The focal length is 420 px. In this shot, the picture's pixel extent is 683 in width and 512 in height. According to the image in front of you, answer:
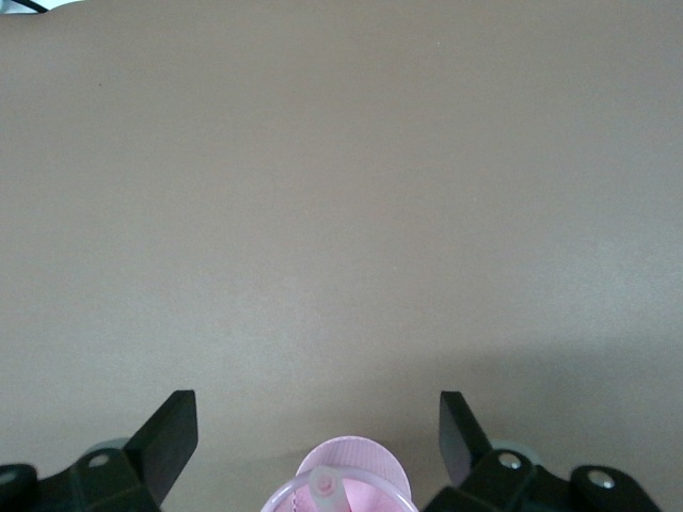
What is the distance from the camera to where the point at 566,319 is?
299 millimetres

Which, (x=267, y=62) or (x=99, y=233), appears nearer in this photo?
(x=99, y=233)

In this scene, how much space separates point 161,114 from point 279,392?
0.257 meters

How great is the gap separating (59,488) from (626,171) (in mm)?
386

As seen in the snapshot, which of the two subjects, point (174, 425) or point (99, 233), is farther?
point (99, 233)

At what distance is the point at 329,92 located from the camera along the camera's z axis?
0.353 meters

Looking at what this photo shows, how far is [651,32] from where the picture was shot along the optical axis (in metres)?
0.345

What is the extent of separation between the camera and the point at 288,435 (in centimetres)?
29.4

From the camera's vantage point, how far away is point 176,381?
308mm

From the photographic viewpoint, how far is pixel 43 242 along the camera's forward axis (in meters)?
0.339

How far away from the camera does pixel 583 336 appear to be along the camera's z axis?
0.296m

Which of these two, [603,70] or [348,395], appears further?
[603,70]

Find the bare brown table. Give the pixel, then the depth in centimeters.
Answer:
[342, 191], 33.2 centimeters

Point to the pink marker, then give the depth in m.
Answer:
(322,488), 0.194 m

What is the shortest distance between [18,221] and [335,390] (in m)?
0.300

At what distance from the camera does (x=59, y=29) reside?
1.267ft

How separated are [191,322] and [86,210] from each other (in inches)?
5.32

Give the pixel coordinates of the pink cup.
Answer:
[348, 481]

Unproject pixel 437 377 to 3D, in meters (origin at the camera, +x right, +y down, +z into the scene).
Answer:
(0.066, 0.084, 0.296)

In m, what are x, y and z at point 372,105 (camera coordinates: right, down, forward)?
(0.024, -0.131, 0.348)
